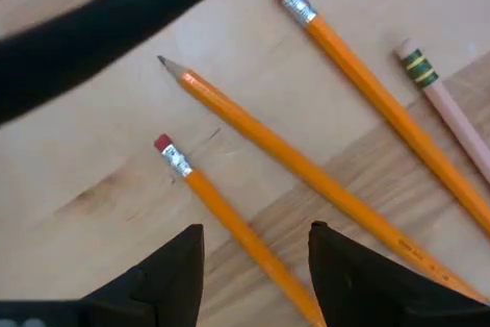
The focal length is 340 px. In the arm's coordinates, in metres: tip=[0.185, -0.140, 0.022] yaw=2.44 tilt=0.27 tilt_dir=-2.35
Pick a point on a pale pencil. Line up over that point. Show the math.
Pale pencil: at (475, 146)
Going straight down, the gripper lands at: (250, 219)
Gap right in the picture: about 0.096 m
Gap up in the picture: about 0.031 m
Picture right, in the arm's axes = (cos(yaw), sin(yaw)) = (cos(2.44), sin(2.44)) = (-0.764, 0.645)
Picture up, in the arm's axes = (-sin(yaw), cos(yaw)) = (-0.645, -0.764)
Move = gap right * picture right + gap up * picture up = 0.096 * (-0.764, 0.645) + 0.031 * (-0.645, -0.764) = (-0.093, 0.038) m
Goal = tip + move = (0.185, -0.140) + (-0.093, 0.038) = (0.092, -0.102) m
Distance to move = sqrt((-0.093)^2 + 0.038^2) = 0.100 m
Lined up already (within 0.02 m)? 0.100 >= 0.02, so no
